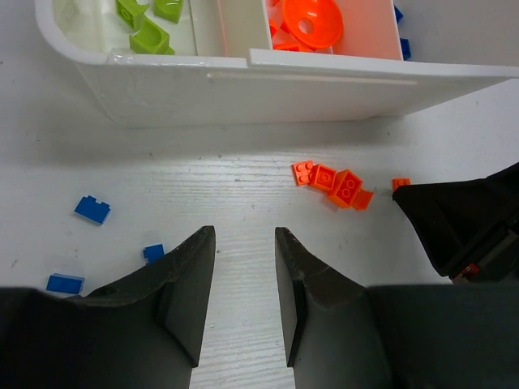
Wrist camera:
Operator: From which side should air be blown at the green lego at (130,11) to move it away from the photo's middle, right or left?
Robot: right
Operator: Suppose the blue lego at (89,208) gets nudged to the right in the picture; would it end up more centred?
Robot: yes
